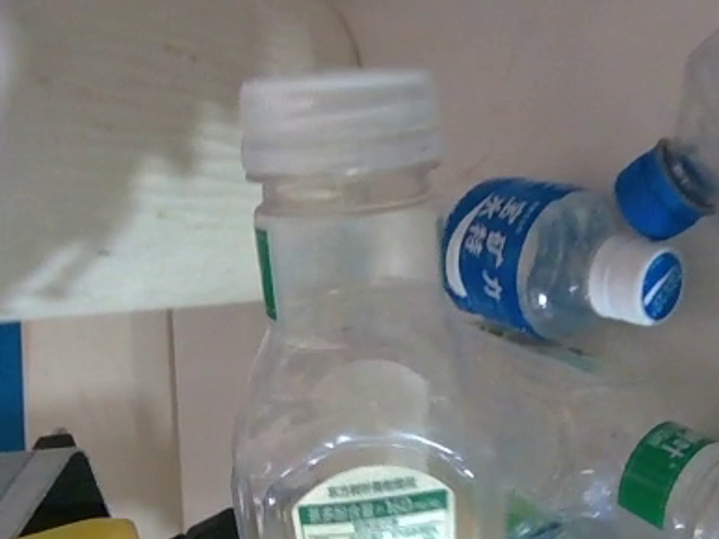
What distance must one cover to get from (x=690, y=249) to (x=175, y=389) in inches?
23.17

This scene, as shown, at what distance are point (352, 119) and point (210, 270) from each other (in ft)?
1.06

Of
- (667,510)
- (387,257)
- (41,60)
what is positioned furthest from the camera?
(41,60)

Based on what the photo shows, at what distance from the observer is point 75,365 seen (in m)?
0.76

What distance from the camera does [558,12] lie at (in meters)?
0.33

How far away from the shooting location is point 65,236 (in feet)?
1.24

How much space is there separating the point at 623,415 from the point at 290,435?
15.3cm

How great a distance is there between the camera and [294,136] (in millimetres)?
138

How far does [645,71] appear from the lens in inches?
11.51

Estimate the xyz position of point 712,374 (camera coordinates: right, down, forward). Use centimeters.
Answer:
(13.3, 4.0, 26.4)

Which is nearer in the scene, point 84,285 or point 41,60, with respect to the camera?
point 41,60

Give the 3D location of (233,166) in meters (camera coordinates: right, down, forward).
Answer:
(-0.068, -0.056, 0.411)

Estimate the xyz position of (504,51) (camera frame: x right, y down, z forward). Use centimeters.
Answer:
(7.3, -10.9, 36.3)

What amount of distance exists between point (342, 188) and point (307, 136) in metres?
0.01

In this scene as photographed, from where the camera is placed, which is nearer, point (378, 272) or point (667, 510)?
point (378, 272)

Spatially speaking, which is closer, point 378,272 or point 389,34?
point 378,272

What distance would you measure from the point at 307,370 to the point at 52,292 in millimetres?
301

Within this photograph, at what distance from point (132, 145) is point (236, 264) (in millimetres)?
104

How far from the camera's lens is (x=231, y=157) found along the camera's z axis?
0.41 metres

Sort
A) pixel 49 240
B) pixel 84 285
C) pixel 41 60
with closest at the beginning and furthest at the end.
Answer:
pixel 41 60
pixel 49 240
pixel 84 285

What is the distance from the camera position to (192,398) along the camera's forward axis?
2.337 ft

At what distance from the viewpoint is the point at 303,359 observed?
147 millimetres

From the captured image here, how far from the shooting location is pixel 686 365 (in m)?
0.27
